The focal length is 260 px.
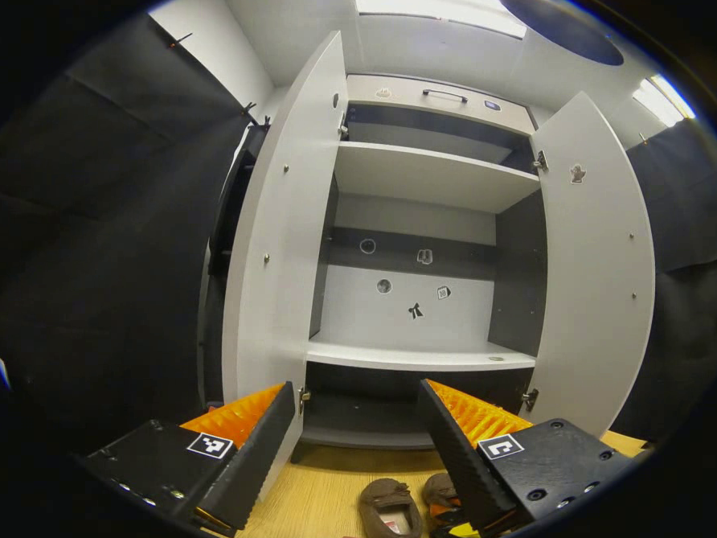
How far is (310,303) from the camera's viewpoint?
41.9 cm

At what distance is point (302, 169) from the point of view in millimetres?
275

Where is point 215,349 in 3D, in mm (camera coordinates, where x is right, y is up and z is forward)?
(-616, -389, 934)

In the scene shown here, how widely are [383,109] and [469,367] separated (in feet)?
2.20

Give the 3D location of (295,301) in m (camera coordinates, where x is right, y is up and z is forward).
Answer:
(-0.082, -0.048, 0.322)

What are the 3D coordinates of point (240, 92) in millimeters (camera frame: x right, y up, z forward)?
(-894, 1499, 1325)

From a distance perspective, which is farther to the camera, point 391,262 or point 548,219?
point 391,262

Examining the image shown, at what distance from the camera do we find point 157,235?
25.78 inches

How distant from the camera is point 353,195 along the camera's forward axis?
74.6cm

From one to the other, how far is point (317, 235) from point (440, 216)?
1.545ft

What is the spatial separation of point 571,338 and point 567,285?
0.12 metres

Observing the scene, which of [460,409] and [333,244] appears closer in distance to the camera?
[460,409]

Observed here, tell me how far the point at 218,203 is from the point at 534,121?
1219 millimetres

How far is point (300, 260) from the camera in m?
0.33

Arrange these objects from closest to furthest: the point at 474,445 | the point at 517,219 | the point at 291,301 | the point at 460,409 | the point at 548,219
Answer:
the point at 474,445 < the point at 460,409 < the point at 291,301 < the point at 548,219 < the point at 517,219

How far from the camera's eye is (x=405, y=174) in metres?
0.58

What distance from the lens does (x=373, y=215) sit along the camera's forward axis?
0.74m

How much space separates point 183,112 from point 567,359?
53.40 inches

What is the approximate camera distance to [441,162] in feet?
1.61

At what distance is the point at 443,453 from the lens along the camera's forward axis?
8.7 centimetres

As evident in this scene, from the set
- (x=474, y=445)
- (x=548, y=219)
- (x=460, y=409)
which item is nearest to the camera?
(x=474, y=445)

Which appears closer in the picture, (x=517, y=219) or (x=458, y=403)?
(x=458, y=403)

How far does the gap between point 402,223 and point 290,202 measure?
1.739 feet
